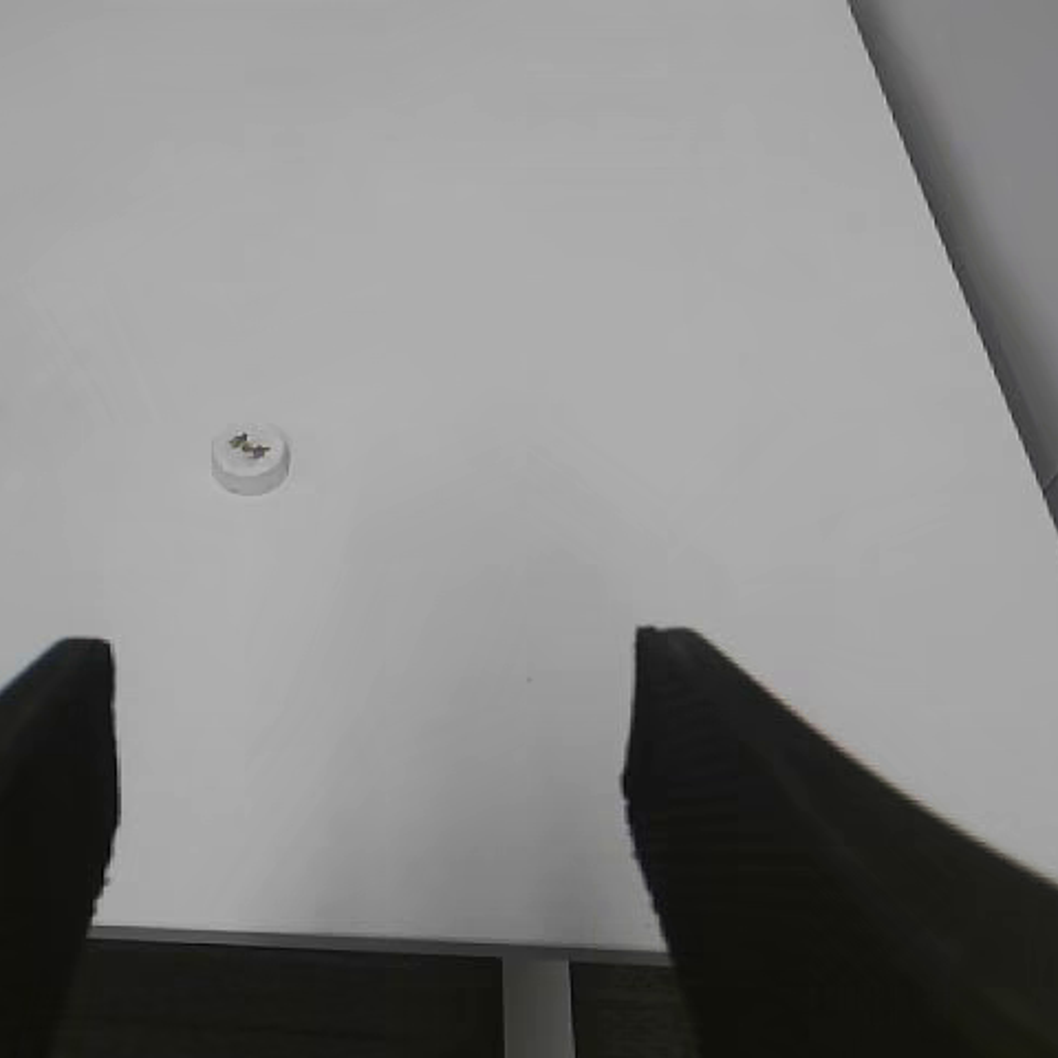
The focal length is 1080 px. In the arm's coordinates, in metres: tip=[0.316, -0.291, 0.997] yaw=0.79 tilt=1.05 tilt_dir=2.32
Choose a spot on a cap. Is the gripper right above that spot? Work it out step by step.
Cap: at (250, 459)
Going straight down, the gripper lands at: (313, 1053)
Gap right in the picture ≈ -0.030 m
Gap up in the picture ≈ 0.211 m
Picture right, in the arm's axes = (cos(yaw), sin(yaw)) = (cos(0.79), sin(0.79)) = (0.704, 0.710)
Picture up, in the arm's axes = (-sin(yaw), cos(yaw)) = (-0.710, 0.704)
Move = gap right × picture right + gap up × picture up = -0.030 × (0.704, 0.710) + 0.211 × (-0.710, 0.704) = (-0.171, 0.127) m
Goal = tip + move = (0.316, -0.291) + (-0.171, 0.127) = (0.145, -0.164) m
Distance to move = √((-0.171)² + 0.127²) = 0.213 m
Lined up (within 0.02 m)? 0.213 ≥ 0.02, so no
